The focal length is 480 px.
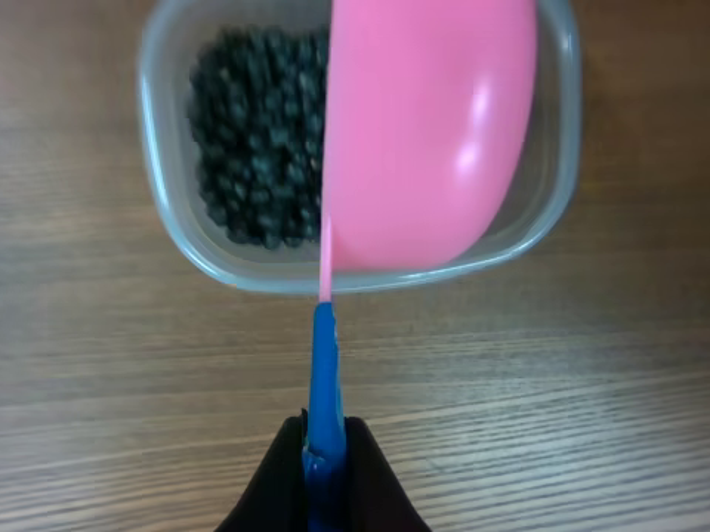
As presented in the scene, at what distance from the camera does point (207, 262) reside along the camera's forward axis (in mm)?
170

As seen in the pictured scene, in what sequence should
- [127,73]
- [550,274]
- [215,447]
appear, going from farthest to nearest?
1. [550,274]
2. [215,447]
3. [127,73]

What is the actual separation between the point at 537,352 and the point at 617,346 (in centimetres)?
5.3

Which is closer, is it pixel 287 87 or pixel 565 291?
pixel 287 87

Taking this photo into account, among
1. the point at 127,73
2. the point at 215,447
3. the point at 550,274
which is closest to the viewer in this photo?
the point at 127,73

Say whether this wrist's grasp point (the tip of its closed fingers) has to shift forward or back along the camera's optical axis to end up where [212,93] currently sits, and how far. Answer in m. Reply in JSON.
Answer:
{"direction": "forward", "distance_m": 0.087}

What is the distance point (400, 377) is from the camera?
277 millimetres

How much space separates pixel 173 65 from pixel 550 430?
29.1cm

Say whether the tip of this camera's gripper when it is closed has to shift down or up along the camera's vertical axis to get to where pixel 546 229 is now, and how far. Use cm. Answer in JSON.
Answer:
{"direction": "up", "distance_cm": 4.9}

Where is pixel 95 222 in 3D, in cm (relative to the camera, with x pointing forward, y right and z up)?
(22.7, -12.7, 2.1)

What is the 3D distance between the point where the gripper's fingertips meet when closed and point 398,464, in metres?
0.21

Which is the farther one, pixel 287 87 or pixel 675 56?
pixel 675 56

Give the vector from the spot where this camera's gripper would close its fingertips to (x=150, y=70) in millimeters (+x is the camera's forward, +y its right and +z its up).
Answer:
(61, -63, 100)

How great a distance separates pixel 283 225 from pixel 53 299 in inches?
5.15

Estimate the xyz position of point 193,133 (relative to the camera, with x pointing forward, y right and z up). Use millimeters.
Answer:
(180, -62, 51)

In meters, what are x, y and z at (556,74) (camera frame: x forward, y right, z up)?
(0.189, 0.078, 0.074)

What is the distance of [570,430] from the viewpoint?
1.012 feet

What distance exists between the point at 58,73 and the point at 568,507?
38.6 centimetres

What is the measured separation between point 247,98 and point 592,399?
10.65 inches

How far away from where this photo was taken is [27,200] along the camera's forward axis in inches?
8.62

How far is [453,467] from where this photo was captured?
0.30m

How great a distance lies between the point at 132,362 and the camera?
0.24 m

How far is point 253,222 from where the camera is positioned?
19.0 cm

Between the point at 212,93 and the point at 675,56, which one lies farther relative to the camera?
the point at 675,56

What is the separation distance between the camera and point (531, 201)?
199 mm

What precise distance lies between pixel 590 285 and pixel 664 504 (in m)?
0.17

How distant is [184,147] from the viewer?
0.565 ft
